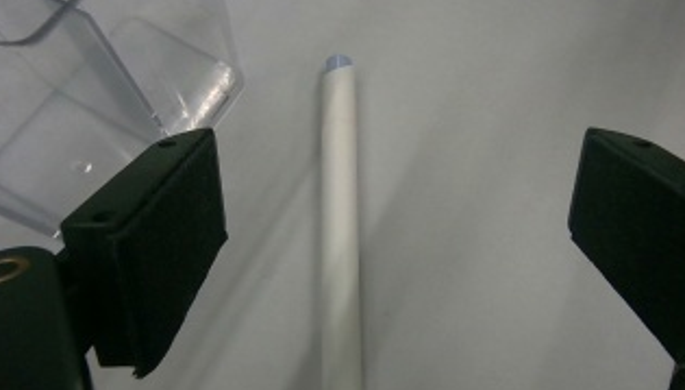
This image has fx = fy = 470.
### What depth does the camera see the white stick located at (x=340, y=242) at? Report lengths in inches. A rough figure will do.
Somewhere near 6in.

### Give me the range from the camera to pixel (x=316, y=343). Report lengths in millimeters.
160mm.

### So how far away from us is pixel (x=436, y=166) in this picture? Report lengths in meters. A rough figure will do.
The depth is 0.18m.

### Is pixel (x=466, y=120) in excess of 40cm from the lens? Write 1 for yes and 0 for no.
0

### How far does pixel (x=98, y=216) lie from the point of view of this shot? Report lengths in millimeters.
It's about 72mm away.

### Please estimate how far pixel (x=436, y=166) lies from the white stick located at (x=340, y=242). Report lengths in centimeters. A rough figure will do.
About 5cm.

